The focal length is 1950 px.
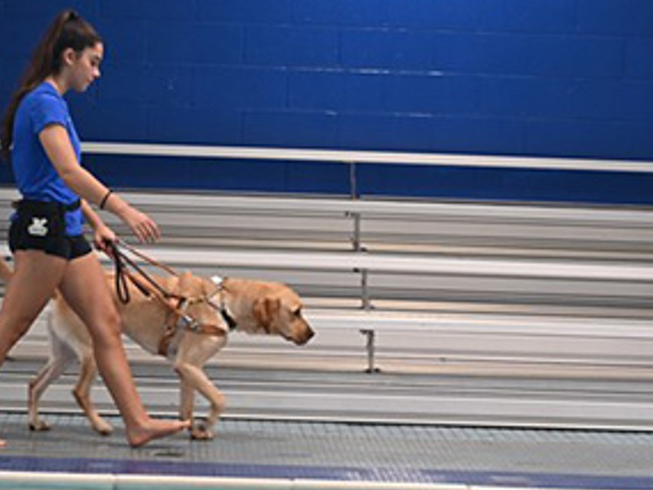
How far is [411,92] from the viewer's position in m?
10.2

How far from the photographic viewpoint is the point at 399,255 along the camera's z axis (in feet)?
30.8

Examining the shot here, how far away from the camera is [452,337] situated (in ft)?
29.8

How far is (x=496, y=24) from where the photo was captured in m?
10.2

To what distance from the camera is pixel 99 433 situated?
7932mm

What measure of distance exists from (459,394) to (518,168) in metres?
2.00

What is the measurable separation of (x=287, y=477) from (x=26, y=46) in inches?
148

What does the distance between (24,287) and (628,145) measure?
4.14 metres

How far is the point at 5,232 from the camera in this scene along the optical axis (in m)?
9.83

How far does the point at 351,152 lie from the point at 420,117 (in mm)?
432

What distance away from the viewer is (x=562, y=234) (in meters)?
9.97

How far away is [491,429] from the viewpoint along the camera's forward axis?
855 cm

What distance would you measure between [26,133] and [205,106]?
305 cm

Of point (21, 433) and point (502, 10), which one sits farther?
point (502, 10)

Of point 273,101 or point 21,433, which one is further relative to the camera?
point 273,101

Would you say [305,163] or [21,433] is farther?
[305,163]

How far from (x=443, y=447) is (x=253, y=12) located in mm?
3062

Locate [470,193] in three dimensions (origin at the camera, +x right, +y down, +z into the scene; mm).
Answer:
(758, -272, 10308)

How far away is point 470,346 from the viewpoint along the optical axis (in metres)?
9.18

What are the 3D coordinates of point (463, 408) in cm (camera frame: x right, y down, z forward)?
(60, 71, 858)

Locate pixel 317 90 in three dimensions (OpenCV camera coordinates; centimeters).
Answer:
(-5, -81, 1017)
